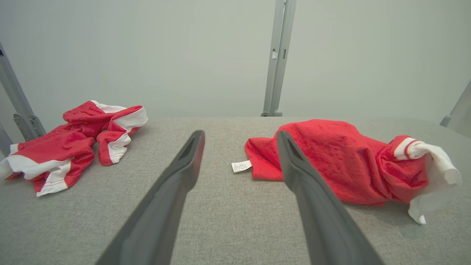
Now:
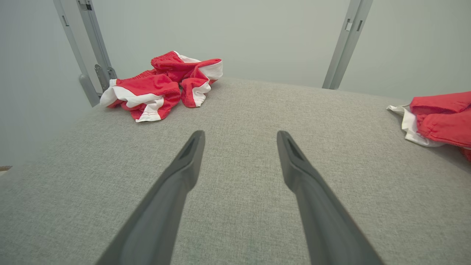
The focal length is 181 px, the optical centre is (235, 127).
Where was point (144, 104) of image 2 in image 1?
[47, 172]
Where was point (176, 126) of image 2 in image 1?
[85, 193]
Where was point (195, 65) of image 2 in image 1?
[111, 117]
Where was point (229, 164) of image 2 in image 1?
hidden
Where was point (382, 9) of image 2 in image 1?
[300, 38]
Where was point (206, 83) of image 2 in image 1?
[125, 134]
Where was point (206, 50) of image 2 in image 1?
[141, 87]
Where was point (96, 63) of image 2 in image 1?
[14, 112]
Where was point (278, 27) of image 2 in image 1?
[211, 60]
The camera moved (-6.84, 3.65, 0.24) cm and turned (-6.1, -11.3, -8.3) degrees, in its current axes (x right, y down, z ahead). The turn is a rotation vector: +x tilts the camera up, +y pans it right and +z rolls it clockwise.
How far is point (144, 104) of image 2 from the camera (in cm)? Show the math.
Same point in image 1: (47, 172)
Lens distortion: too large to triangulate
Depth by eye ≈ 28.4 cm
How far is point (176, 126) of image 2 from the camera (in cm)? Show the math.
Same point in image 1: (85, 193)
Lens distortion: too large to triangulate
Depth by eye ≈ 27.0 cm
